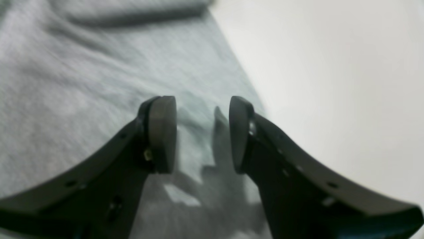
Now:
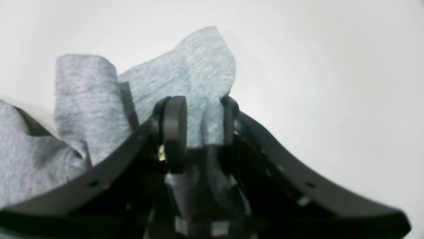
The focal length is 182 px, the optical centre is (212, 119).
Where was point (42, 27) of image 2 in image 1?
out of view
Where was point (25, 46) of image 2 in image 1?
out of view
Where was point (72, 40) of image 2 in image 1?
out of view
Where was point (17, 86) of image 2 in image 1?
out of view
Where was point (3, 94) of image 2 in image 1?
out of view
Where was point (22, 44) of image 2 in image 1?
out of view
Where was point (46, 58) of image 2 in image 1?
out of view
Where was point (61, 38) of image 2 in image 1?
out of view
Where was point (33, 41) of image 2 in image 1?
out of view
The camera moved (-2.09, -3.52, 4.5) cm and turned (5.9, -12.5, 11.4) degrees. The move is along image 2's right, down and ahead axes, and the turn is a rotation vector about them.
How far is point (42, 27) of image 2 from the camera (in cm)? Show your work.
In image 1: out of view, so can't triangulate
Depth by eye ≈ 13.9 cm
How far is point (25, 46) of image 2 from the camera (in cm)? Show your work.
In image 1: out of view, so can't triangulate
Depth by eye ≈ 13.6 cm
